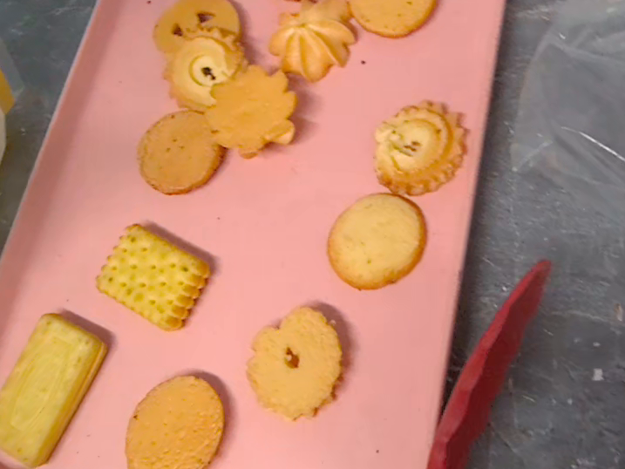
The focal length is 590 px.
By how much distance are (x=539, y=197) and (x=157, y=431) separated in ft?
0.599

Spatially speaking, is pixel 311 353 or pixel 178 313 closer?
pixel 311 353

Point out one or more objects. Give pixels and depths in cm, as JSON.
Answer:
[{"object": "table", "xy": [581, 467], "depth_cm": 19.2}, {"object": "tray", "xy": [473, 52], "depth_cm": 26.9}]

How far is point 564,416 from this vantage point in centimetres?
20.1

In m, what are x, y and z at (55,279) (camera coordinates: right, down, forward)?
(-0.118, 0.022, 0.317)

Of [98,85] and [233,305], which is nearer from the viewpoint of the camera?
[233,305]

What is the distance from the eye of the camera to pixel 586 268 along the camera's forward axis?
0.217 m

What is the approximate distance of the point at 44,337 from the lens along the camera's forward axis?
0.971ft

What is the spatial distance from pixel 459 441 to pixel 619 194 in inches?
4.54

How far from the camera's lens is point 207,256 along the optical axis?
288mm

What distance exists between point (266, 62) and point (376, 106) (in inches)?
2.63

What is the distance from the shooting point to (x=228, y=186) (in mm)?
298

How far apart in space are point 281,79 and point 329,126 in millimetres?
30

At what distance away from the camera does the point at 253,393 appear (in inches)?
10.00

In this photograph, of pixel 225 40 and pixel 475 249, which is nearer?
pixel 475 249

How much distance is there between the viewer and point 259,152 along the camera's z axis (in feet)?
0.977

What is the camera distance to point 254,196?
29.0 cm

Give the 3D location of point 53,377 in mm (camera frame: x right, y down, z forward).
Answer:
(-108, 59, 286)
